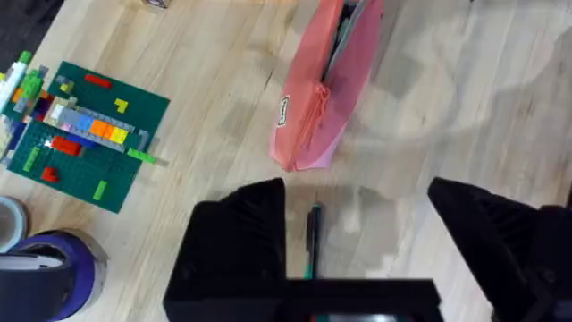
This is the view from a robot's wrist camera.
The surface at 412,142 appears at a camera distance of 42.2 cm.
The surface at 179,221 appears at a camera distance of 40.8 cm.
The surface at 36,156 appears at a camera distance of 41.9 cm.
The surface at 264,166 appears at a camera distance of 41.9 cm.
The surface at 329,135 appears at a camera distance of 37.6 cm.
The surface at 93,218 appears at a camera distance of 41.1 cm.
